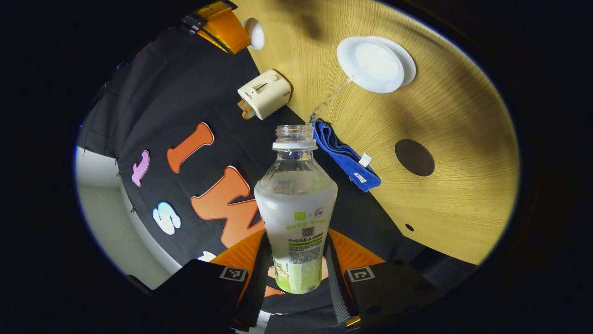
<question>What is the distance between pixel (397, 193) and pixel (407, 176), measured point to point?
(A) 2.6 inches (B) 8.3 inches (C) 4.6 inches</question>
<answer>(C) 4.6 inches</answer>
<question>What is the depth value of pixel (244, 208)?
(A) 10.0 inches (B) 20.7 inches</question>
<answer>(B) 20.7 inches</answer>
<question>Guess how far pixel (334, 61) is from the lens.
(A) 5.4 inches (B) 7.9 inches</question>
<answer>(B) 7.9 inches</answer>
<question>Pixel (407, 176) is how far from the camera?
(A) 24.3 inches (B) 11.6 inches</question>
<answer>(B) 11.6 inches</answer>
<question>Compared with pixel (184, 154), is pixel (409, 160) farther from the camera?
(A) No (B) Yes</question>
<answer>(A) No</answer>
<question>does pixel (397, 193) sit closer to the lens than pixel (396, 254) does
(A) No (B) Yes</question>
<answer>(B) Yes</answer>
